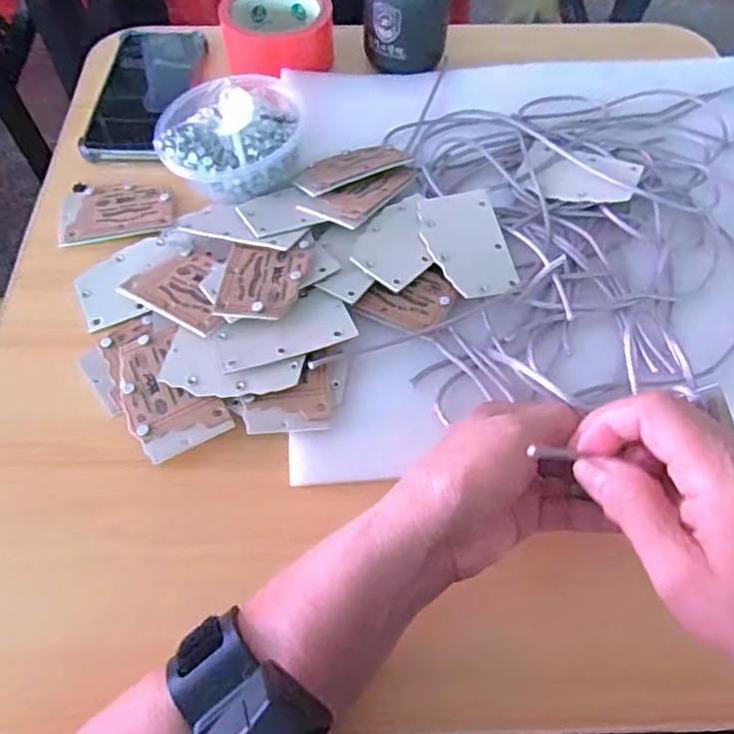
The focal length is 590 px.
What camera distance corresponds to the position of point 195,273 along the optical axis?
0.401 m

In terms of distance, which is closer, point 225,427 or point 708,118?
point 225,427

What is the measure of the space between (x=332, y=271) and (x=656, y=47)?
0.435 meters

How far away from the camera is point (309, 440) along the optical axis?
1.154ft

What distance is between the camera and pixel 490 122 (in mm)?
475

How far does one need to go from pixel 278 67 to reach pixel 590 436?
429 millimetres

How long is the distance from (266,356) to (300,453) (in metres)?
0.062

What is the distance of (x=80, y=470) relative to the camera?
35.4 centimetres

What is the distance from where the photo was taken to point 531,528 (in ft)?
1.006

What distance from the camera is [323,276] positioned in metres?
0.393

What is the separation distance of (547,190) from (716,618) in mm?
317

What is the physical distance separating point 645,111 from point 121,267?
0.438m

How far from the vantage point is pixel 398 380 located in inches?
14.55

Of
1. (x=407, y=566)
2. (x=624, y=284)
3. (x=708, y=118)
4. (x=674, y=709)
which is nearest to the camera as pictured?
(x=407, y=566)

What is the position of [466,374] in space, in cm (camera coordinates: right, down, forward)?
(6.2, 0.5, 37.2)

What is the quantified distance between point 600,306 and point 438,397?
13.1cm

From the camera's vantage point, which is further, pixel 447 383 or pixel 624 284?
pixel 624 284

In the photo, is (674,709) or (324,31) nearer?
(674,709)

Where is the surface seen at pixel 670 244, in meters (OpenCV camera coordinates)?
(0.217, -0.087, 0.424)

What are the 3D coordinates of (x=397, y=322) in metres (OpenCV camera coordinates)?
(0.020, -0.029, 0.387)

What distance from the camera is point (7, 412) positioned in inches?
14.44

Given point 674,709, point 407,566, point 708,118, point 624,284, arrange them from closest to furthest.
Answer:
1. point 407,566
2. point 674,709
3. point 624,284
4. point 708,118

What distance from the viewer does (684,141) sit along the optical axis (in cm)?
47.5
